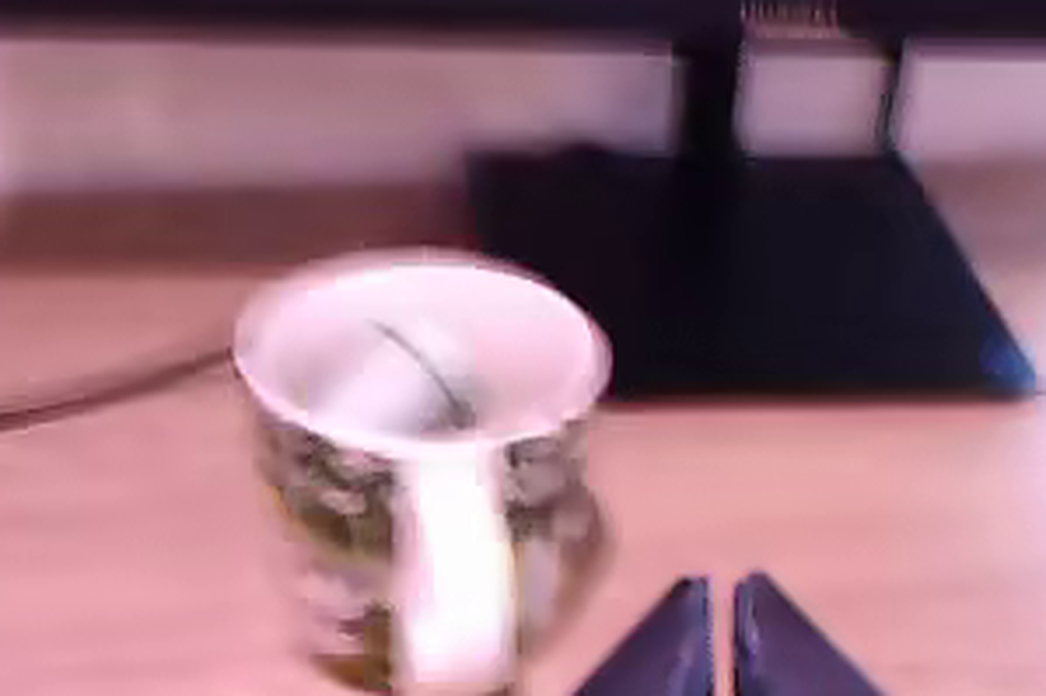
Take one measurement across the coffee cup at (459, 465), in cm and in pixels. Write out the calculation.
True size ≈ 7.1 cm
Endpoints: (281, 512), (586, 432)
Size in pixels = sqrt((586 - 281)^2 + (512 - 432)^2) = 315 px
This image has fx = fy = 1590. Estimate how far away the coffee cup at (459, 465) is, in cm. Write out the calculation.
Depth = focal length * true size / size in pixels = 1590 * 7.1 / 315 = 35.8 cm
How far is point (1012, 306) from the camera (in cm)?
55.1
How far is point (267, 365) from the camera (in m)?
0.372
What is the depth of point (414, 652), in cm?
33.7
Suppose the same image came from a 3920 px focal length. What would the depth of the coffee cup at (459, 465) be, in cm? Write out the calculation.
Depth = focal length * true size / size in pixels = 3920 * 7.1 / 315 = 88.4 cm
